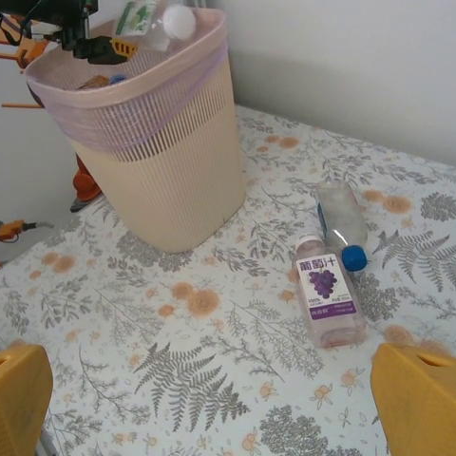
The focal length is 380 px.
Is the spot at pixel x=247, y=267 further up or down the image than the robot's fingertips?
Up.
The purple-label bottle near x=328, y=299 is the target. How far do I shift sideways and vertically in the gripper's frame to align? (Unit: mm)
Right: 144 mm, then down: 207 mm.
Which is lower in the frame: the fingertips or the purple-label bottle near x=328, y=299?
The fingertips.
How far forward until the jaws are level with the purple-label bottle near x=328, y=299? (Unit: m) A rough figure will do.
0.30 m.
